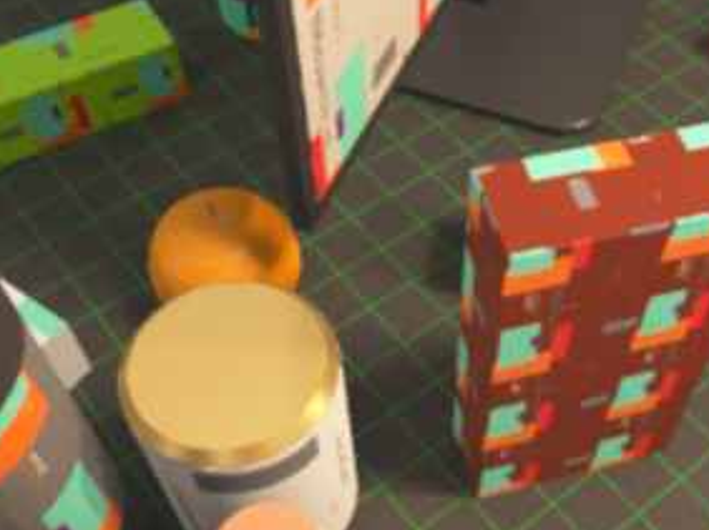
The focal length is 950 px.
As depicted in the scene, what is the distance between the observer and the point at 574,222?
275 millimetres

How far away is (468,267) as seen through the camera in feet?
1.06

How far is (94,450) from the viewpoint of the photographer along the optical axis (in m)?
0.34

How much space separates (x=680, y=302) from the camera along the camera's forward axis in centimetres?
31.0

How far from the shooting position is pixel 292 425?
0.31 metres
